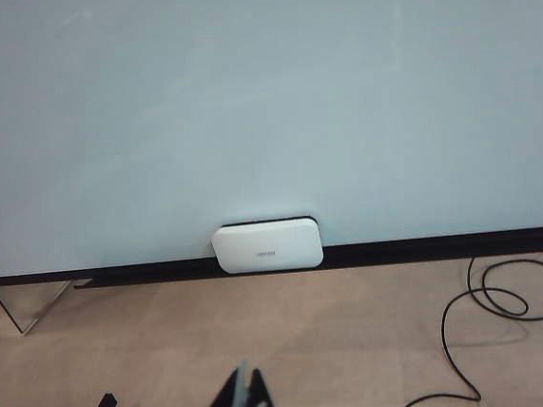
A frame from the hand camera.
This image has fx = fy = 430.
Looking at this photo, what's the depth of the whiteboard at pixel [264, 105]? 0.444 meters.
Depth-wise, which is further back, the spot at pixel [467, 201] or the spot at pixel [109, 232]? The spot at pixel [109, 232].
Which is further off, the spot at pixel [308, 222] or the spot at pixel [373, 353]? The spot at pixel [373, 353].
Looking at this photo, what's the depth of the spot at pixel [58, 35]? 0.452 meters.
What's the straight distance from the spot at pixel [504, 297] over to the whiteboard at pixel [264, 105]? 1.136 meters.
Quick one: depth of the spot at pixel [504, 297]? 1.258 meters.
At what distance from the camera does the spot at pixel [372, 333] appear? 1.275 meters.
